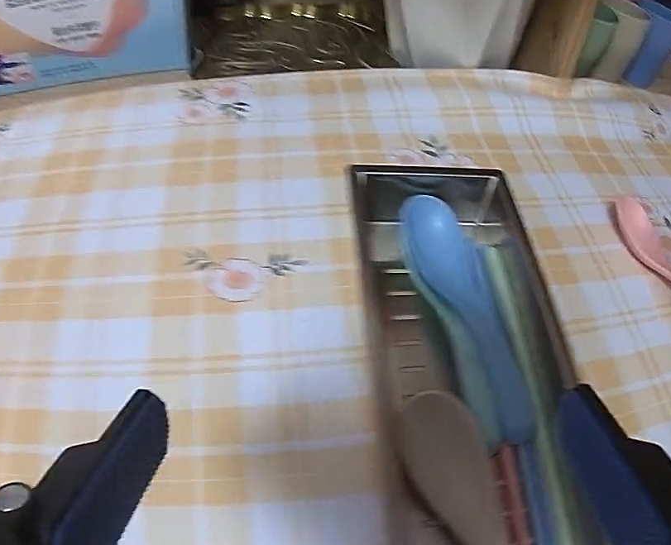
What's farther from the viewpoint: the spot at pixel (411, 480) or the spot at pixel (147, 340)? the spot at pixel (147, 340)
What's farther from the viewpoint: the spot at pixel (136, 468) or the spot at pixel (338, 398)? the spot at pixel (338, 398)
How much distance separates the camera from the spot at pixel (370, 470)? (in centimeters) around 22.3 centimetres
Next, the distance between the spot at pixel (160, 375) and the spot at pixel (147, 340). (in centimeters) around 2.3 centimetres
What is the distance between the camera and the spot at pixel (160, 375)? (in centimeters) around 24.6 centimetres
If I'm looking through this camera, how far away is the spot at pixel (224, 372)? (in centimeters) around 25.0 centimetres
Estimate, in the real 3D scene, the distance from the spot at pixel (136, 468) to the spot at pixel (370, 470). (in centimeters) around 14.9 centimetres
